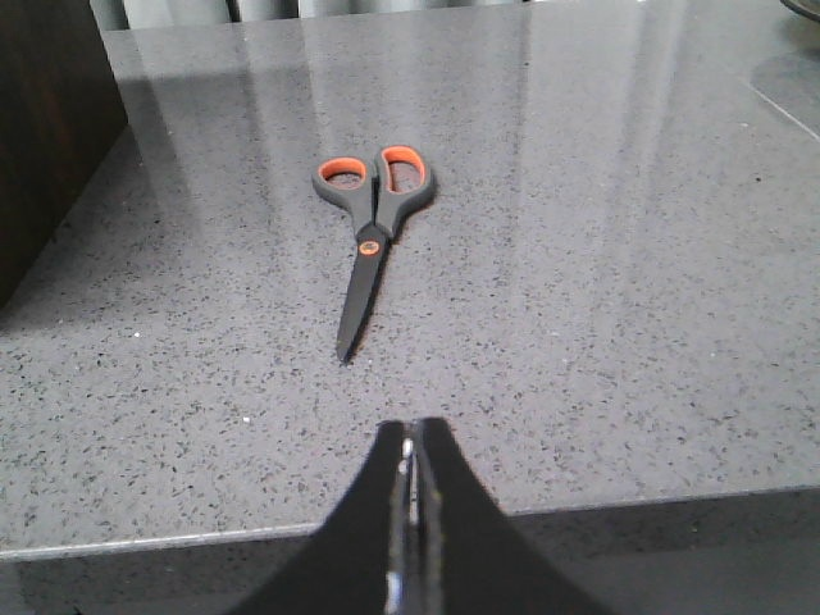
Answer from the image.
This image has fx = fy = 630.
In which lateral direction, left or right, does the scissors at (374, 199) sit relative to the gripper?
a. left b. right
a
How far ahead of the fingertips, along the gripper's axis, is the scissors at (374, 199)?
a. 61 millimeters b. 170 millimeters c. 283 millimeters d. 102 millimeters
c
